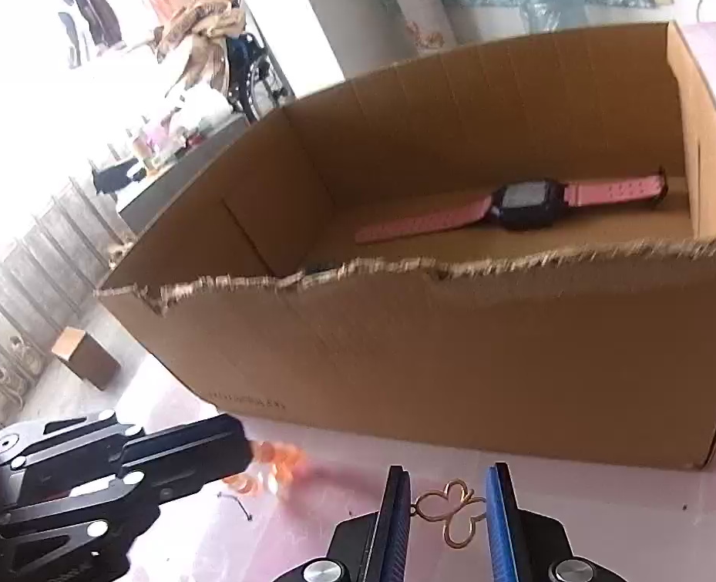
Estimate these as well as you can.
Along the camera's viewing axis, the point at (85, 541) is 0.13 meters out.
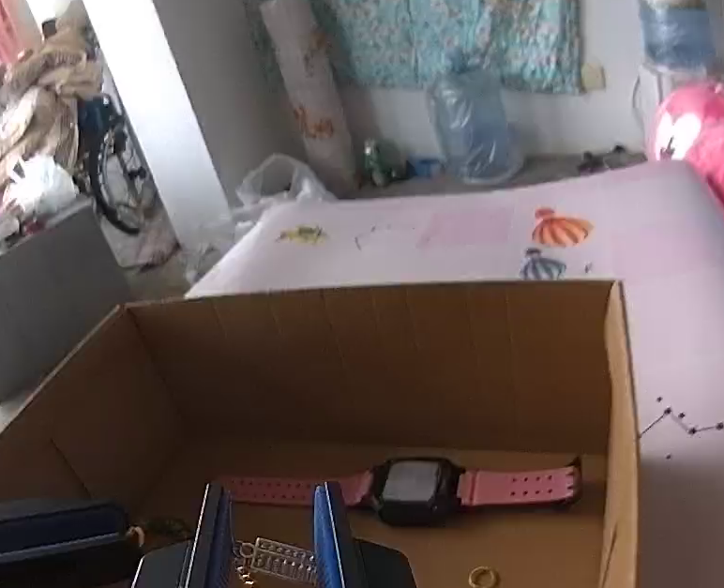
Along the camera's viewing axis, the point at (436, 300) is 0.28 meters out.
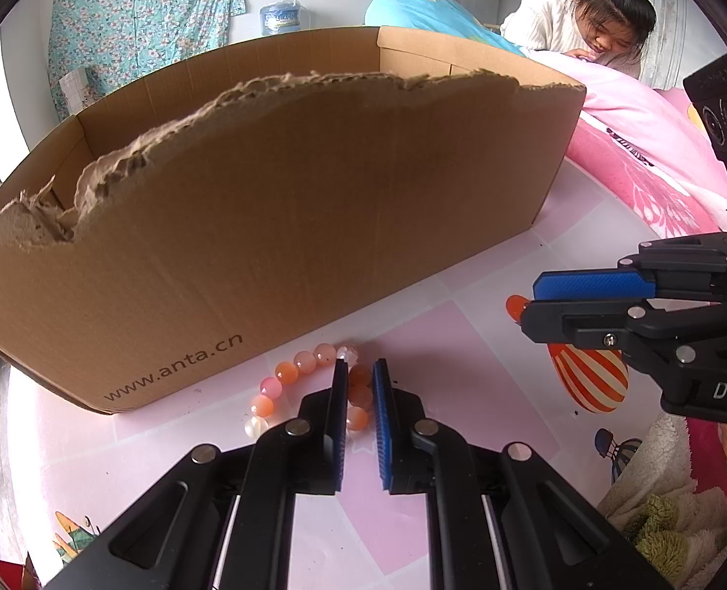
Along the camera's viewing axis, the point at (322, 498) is 0.10 meters out.
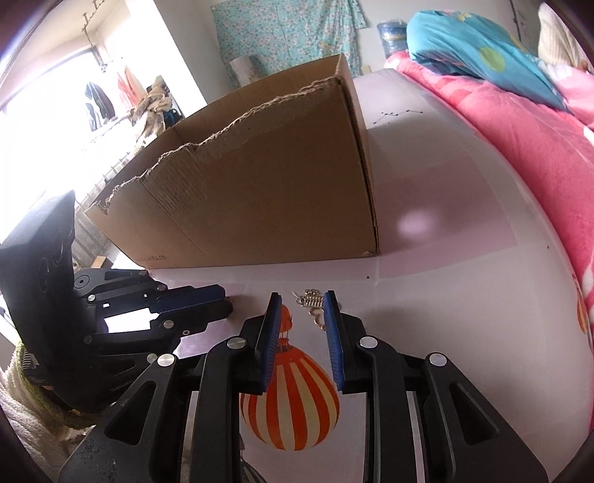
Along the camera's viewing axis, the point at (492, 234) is 0.11 meters out.
